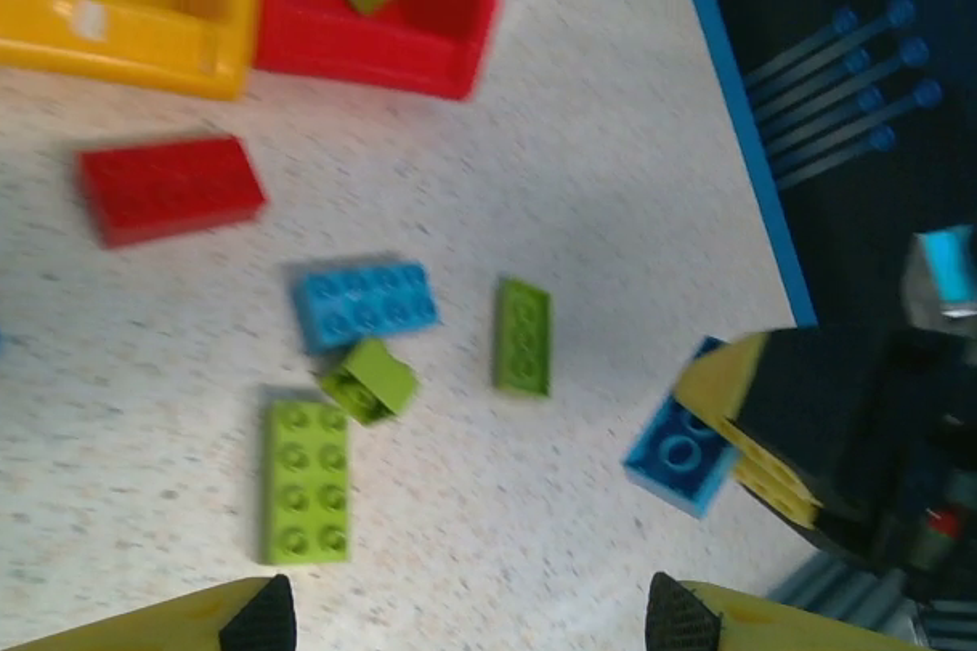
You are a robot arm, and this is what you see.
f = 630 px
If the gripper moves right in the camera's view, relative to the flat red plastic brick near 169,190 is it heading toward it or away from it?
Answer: away from it
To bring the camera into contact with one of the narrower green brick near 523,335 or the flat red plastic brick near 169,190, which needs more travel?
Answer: the narrower green brick
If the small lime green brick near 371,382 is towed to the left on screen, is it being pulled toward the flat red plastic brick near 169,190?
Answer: yes
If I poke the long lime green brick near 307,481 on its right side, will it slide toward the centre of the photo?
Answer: no
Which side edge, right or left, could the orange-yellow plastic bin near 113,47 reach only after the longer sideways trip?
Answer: right
